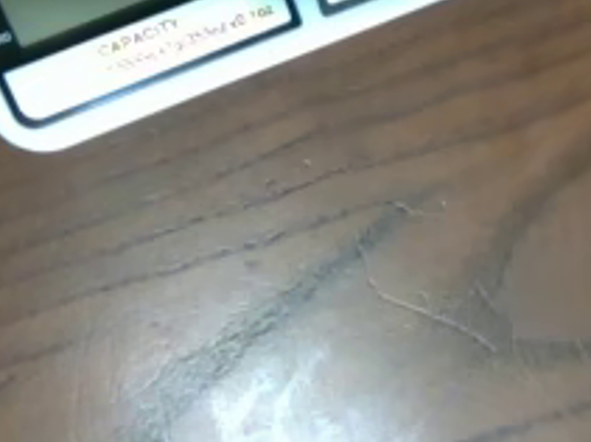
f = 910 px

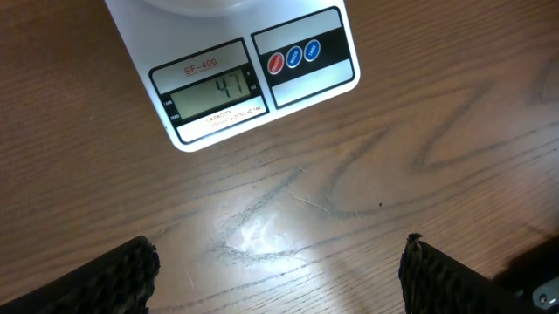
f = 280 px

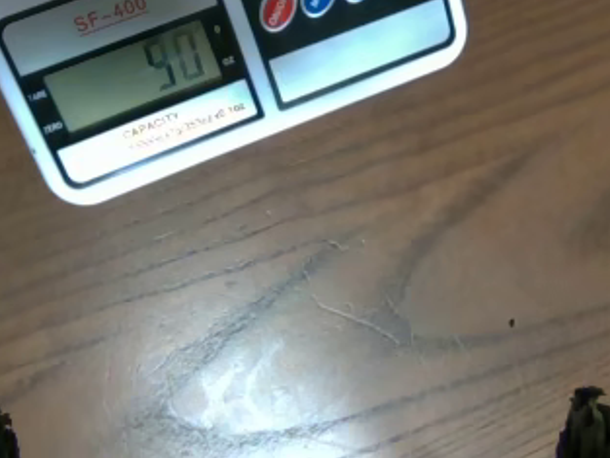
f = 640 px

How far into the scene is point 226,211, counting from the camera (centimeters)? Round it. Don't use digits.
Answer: Twenty-three centimetres.
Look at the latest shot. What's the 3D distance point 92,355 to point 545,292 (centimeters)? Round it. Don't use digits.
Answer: Eighteen centimetres.
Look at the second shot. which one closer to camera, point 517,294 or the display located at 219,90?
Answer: The display located at 219,90.
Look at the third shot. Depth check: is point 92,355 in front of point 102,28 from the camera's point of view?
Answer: No.
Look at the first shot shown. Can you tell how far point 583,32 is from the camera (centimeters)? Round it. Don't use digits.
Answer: Twenty-three centimetres.
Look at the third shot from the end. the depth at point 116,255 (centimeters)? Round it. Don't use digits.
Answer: Twenty-three centimetres.
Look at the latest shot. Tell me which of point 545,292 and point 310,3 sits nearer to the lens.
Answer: Point 310,3.
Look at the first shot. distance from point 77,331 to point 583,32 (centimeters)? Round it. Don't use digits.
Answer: Fifteen centimetres.
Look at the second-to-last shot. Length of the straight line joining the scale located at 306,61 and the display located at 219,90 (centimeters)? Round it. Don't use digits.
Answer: Seven centimetres.
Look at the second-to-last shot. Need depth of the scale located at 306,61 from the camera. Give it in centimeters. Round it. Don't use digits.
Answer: Twenty-one centimetres.
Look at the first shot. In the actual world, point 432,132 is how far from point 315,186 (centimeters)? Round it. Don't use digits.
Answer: Three centimetres.
